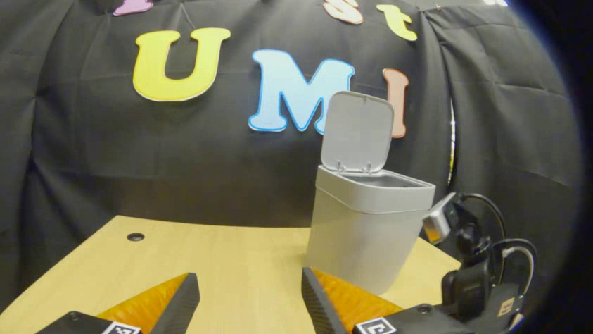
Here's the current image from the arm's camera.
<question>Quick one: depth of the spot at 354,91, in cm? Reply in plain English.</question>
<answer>The z-distance from the camera to the spot at 354,91 is 84.6 cm.</answer>
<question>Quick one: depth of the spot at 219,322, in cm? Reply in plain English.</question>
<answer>The z-distance from the camera to the spot at 219,322 is 30.8 cm.</answer>
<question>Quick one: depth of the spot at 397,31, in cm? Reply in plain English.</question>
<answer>The z-distance from the camera to the spot at 397,31 is 87.6 cm.</answer>
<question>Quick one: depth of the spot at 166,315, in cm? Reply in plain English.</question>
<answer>The z-distance from the camera to the spot at 166,315 is 7.1 cm.</answer>
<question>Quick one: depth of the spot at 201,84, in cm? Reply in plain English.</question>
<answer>The z-distance from the camera to the spot at 201,84 is 67.2 cm.</answer>
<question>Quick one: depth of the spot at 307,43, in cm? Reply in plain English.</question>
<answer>The z-distance from the camera to the spot at 307,43 is 75.7 cm.</answer>
